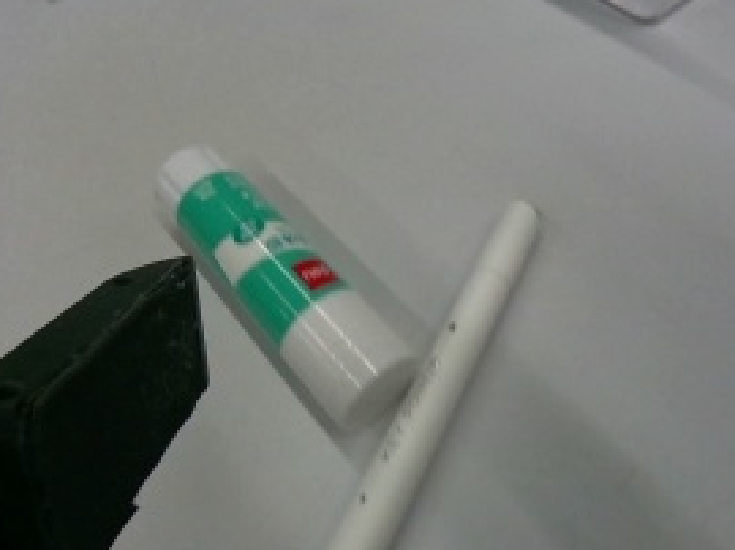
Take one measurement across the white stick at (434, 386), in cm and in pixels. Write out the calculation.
True span ≈ 1.2 cm
Edges: (418, 377), (459, 399)
Span in the image = √((459 - 418)² + (399 - 377)²) = 47 px
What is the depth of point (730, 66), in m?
0.23
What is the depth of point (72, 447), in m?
0.06
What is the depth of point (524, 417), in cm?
15.5
